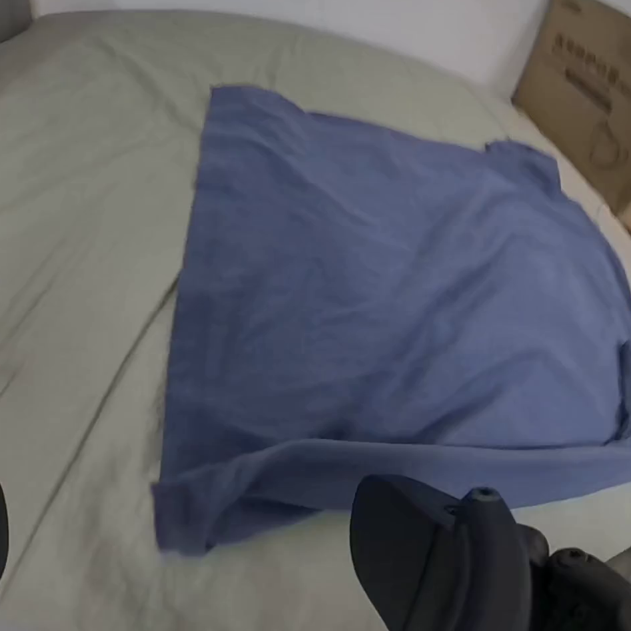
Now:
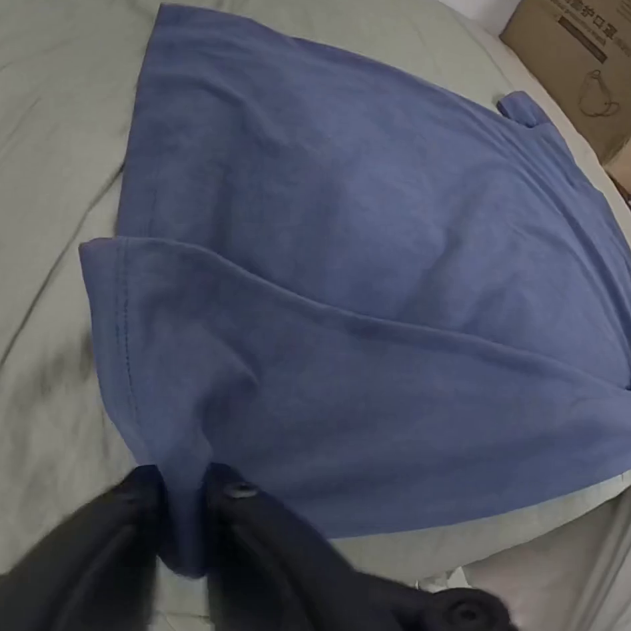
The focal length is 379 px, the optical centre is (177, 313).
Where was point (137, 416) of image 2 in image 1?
[191, 497]
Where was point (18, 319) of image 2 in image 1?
[91, 415]
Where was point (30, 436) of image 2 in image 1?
[102, 511]
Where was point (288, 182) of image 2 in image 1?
[315, 291]
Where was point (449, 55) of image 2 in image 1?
[462, 135]
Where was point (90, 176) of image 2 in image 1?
[148, 291]
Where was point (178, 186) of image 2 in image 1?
[223, 300]
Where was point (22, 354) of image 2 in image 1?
[95, 445]
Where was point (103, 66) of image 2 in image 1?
[152, 180]
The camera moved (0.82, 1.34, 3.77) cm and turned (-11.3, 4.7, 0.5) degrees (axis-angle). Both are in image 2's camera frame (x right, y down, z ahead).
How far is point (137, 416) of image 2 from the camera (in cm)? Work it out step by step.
Match in image 1: (191, 497)
Lens distortion: too large to triangulate
Depth by eye ≈ 13.9 cm
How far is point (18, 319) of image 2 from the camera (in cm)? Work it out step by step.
Match in image 1: (91, 415)
Lens distortion: too large to triangulate
Depth by eye ≈ 15.5 cm
